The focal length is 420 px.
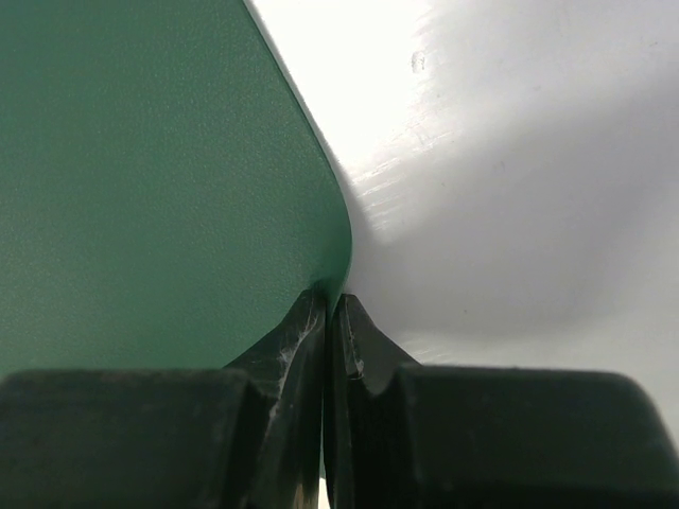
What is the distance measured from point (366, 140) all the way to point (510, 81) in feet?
0.14

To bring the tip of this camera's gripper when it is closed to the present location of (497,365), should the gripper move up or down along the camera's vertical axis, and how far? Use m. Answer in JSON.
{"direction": "down", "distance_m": 0.019}

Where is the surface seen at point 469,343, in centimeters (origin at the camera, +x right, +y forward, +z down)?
(4.4, 14.4, 2.9)

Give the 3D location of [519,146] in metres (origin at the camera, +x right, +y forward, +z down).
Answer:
(0.049, 0.115, -0.031)

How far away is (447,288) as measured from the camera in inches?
5.43

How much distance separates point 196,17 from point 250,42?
17 millimetres

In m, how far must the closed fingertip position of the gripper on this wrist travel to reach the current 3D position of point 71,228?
0.10

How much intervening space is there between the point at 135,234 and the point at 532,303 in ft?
0.45

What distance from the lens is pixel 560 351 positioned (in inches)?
5.44

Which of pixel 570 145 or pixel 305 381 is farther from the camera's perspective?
pixel 570 145

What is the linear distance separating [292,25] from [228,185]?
0.05 m

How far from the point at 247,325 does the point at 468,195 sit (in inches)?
3.59

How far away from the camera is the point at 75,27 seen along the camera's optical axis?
0.12m

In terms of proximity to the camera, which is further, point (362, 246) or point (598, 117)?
point (362, 246)

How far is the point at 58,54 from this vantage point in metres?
0.13

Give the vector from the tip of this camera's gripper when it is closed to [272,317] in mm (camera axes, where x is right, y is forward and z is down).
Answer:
(-23, 4, 3)

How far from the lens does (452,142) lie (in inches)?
4.70

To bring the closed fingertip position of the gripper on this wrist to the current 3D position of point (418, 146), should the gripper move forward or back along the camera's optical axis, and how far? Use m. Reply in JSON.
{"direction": "back", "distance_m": 0.027}

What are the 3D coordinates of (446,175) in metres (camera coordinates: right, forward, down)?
(0.031, 0.124, -0.024)

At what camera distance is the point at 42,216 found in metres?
0.15

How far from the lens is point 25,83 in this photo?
0.442 feet

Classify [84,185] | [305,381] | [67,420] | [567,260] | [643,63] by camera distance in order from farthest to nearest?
[84,185] > [567,260] > [643,63] > [305,381] > [67,420]

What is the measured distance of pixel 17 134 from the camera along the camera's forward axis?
0.14m

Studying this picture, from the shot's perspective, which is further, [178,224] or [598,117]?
[178,224]

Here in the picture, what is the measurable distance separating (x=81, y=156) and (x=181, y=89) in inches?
1.80

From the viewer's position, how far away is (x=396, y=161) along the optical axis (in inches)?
4.95

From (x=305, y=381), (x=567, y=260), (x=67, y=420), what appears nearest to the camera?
(x=67, y=420)
